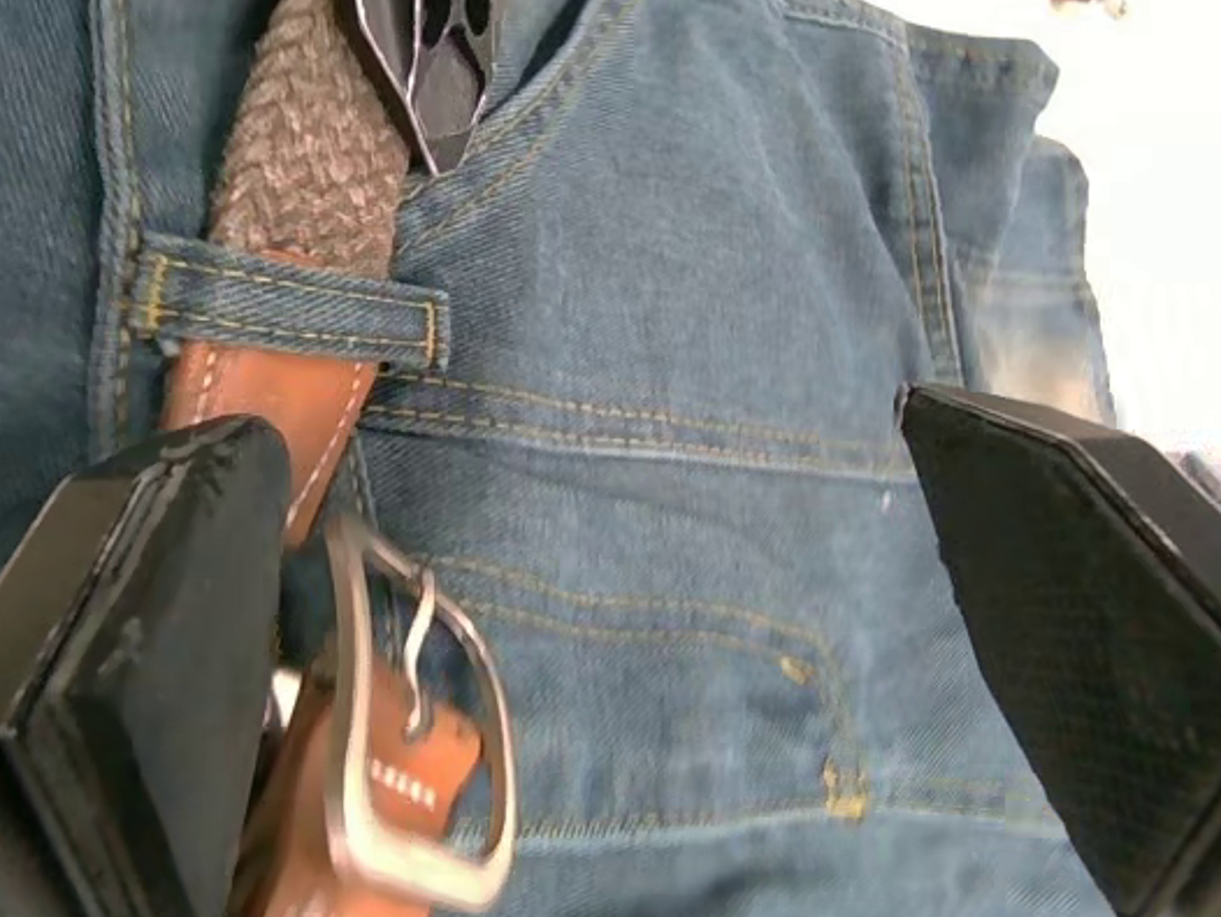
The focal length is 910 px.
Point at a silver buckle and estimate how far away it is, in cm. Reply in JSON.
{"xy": [416, 867], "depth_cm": 9.9}
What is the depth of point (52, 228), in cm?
11.9
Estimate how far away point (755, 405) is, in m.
0.217
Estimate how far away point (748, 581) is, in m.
0.194
